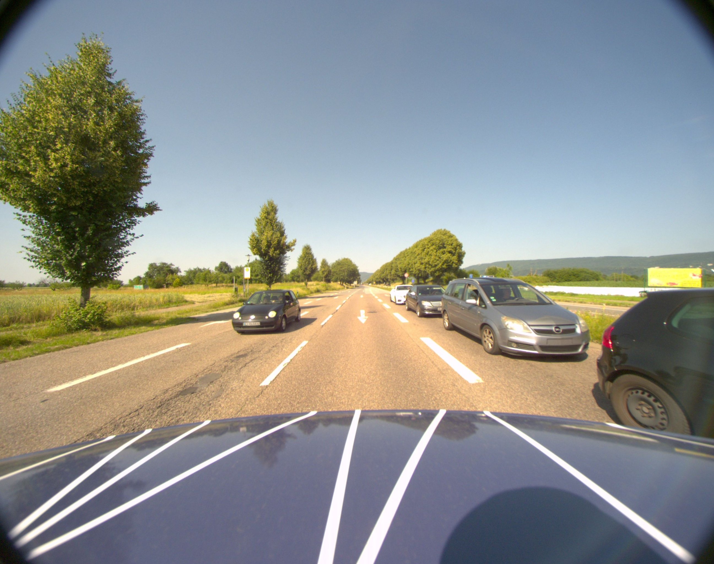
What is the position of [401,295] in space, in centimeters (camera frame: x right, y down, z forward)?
(303, 72, 1757)

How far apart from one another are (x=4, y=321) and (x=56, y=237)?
652 centimetres

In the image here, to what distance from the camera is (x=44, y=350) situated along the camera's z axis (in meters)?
7.18

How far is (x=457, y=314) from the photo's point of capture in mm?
6798

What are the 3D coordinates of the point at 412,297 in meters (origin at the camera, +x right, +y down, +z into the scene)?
(2.59, 0.58, 12.06)

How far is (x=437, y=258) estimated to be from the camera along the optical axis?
6495 centimetres

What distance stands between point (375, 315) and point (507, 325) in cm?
839

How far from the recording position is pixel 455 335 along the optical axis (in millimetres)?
7697

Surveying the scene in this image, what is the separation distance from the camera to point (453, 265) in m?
65.9

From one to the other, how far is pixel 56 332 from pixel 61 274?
2.04 m

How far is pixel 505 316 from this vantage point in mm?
5106

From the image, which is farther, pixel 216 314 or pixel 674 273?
pixel 674 273

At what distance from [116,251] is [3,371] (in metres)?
5.73

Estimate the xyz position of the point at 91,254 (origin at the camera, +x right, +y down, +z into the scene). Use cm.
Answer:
(-994, -112, 933)

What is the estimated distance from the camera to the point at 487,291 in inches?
240

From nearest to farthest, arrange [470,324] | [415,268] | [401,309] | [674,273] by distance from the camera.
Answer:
[470,324]
[401,309]
[674,273]
[415,268]

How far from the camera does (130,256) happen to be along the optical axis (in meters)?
10.8

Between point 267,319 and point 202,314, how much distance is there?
1063 cm

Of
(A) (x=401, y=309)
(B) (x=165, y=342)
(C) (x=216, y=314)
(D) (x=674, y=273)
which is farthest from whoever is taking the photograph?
(D) (x=674, y=273)

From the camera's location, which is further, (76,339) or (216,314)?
(216,314)

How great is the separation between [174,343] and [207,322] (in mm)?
5294

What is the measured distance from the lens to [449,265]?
66.8m

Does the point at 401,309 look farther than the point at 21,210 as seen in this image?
Yes
